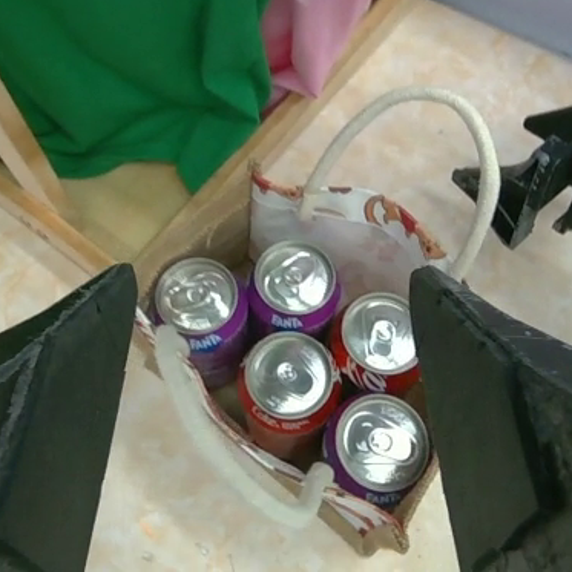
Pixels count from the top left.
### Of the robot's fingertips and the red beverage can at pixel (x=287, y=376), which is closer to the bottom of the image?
The red beverage can at pixel (x=287, y=376) is nearer the bottom of the image than the robot's fingertips.

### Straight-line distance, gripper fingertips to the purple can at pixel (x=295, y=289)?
About 250 mm.

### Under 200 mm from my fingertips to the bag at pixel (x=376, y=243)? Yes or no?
No.

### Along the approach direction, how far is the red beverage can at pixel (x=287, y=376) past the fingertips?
That'd be 74 mm.

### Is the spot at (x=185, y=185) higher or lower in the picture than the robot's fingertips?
The spot at (x=185, y=185) is higher in the picture.

